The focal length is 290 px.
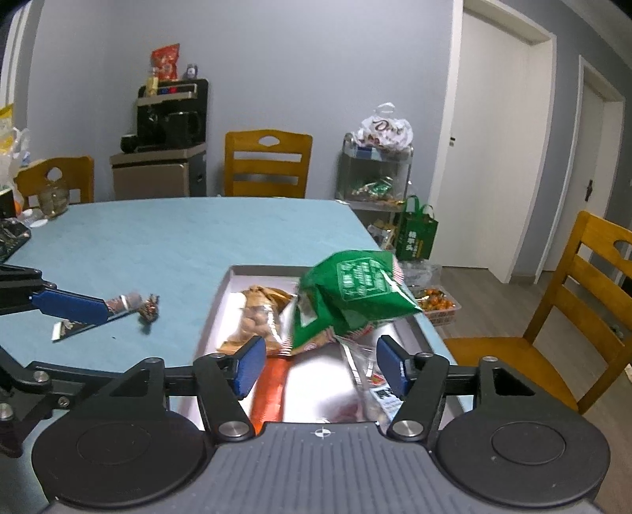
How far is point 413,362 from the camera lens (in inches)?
3.94

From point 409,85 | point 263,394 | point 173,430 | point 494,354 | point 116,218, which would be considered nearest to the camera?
point 173,430

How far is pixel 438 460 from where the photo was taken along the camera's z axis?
0.041 metres

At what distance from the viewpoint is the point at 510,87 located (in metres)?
1.433

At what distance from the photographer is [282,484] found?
3.7cm

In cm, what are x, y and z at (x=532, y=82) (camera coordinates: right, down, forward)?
(152.6, -136.1, 139.3)

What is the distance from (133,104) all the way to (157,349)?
5.381 feet

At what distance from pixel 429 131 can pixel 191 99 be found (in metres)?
1.297

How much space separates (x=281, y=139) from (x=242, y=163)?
217 mm

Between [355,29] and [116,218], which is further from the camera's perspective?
[355,29]

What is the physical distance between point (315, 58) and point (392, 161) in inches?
26.68

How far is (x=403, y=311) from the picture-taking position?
0.743 ft

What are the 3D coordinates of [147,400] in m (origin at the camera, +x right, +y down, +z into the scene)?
(-0.046, 0.034, 0.061)

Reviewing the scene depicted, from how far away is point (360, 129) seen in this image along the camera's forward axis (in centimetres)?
129.1

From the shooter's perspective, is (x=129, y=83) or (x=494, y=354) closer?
(x=494, y=354)

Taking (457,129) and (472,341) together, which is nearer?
(472,341)

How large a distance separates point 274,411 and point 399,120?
1519 mm

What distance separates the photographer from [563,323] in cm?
158.2

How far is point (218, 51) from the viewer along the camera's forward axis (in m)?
1.144

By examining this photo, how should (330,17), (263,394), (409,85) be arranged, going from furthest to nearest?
(409,85), (330,17), (263,394)

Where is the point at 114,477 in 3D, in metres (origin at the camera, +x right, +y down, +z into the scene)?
(-0.034, 0.034, 0.029)

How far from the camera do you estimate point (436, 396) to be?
7.0cm

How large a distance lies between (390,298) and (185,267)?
30.0 centimetres
